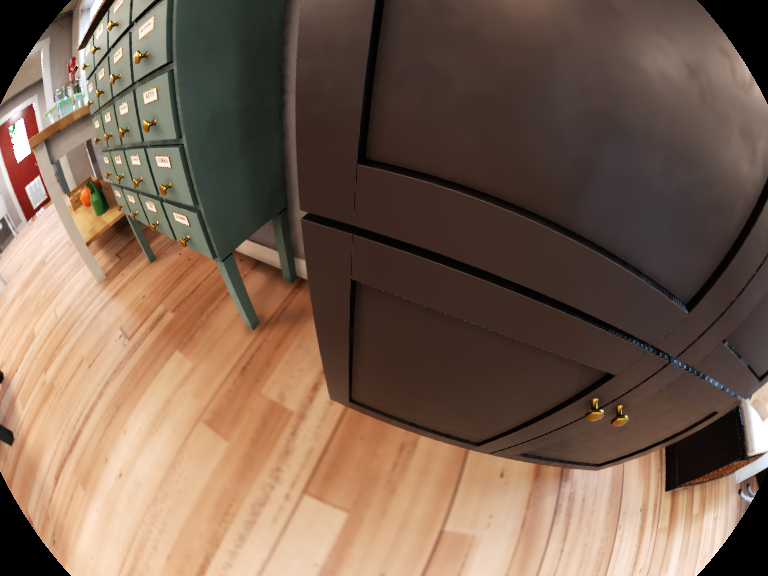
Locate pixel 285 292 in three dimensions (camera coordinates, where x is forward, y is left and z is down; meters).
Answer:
(0.943, 0.381, 0.017)

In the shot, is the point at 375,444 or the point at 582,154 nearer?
the point at 582,154

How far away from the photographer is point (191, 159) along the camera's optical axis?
36.3cm

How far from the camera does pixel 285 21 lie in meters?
0.352

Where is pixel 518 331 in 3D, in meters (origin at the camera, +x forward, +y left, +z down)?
(0.225, -0.132, 0.043)

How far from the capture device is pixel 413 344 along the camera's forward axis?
0.320m

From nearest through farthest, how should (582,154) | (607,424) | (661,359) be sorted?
1. (582,154)
2. (661,359)
3. (607,424)

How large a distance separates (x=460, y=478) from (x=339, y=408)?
0.411 metres

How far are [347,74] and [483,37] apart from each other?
0.090 m

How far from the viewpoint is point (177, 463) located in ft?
1.480

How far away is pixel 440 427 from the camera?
0.519 m

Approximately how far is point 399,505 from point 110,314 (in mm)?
1408

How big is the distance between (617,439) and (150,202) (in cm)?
136.1

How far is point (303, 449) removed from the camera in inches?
22.91

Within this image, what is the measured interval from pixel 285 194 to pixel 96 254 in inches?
64.00

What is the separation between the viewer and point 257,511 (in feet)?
1.417

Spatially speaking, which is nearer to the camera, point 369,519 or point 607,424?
point 607,424

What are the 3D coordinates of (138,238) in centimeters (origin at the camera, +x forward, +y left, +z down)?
(81.8, 118.6, -23.9)

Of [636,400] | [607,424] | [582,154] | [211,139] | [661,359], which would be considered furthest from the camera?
[211,139]

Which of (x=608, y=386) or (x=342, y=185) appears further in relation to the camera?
(x=608, y=386)

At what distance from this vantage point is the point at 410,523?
1.538 ft

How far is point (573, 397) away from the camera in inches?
10.93

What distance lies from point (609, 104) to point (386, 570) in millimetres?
888
